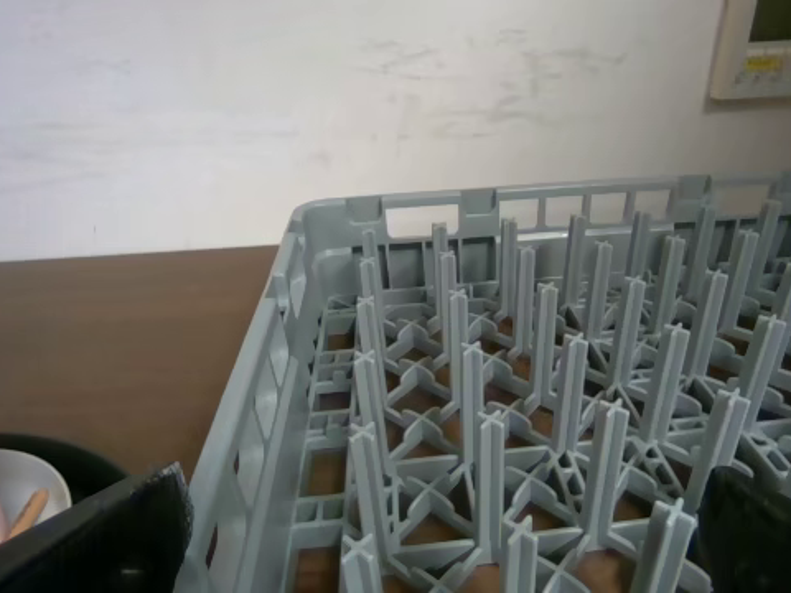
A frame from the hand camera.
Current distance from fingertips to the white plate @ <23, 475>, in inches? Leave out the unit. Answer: 11.7
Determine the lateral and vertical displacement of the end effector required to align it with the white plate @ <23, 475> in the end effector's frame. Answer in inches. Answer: 8.8 to the left / 5.2 down
